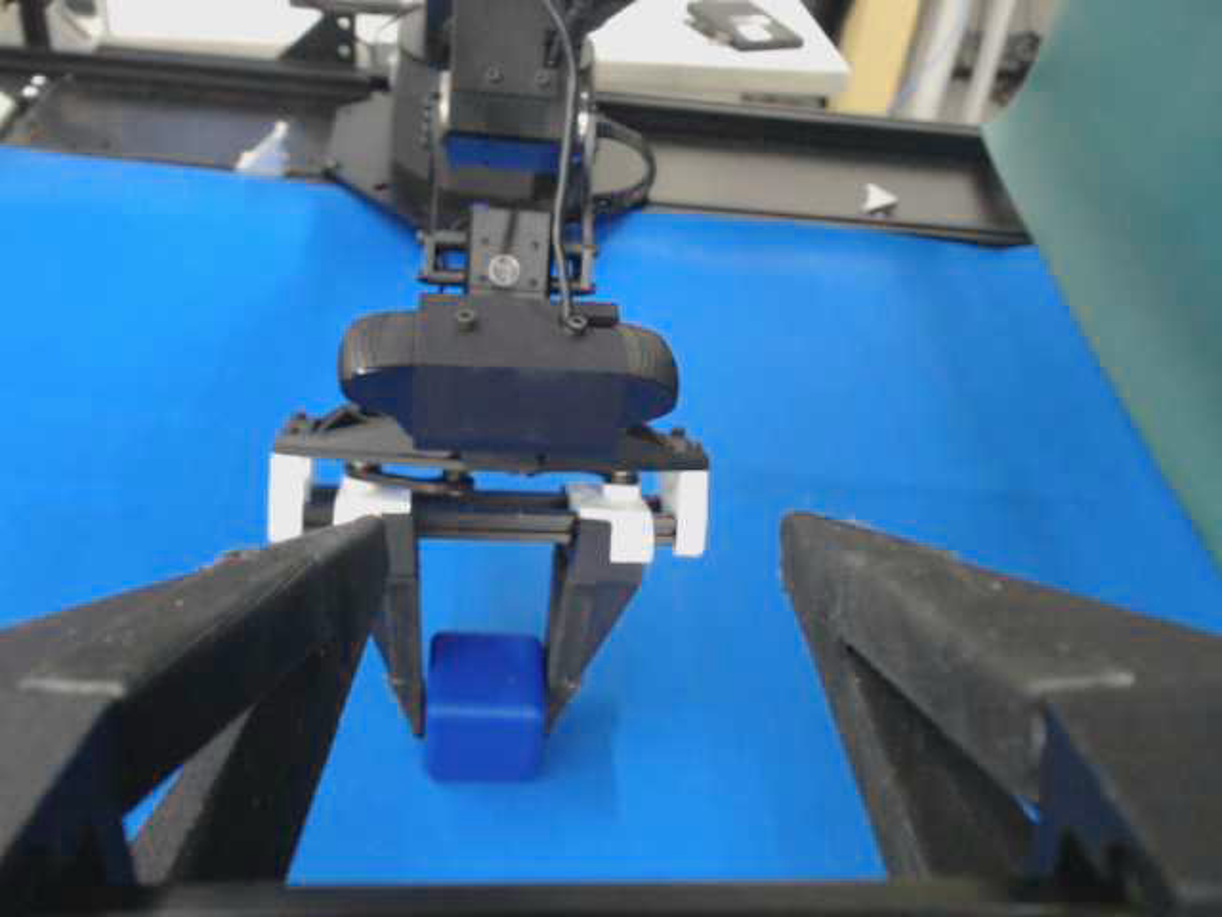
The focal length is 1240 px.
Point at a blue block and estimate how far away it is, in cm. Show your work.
Location: (485, 711)
Endpoints: (485, 635), (485, 780)
Size in pixels = 780 - 635 = 145 px
True size ≈ 5.2 cm
Depth = focal length * true size / size in pixels = 1240 * 5.2 / 145 = 44.5 cm
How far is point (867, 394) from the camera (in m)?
0.655
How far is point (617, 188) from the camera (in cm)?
75.9
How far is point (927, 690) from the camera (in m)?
0.108
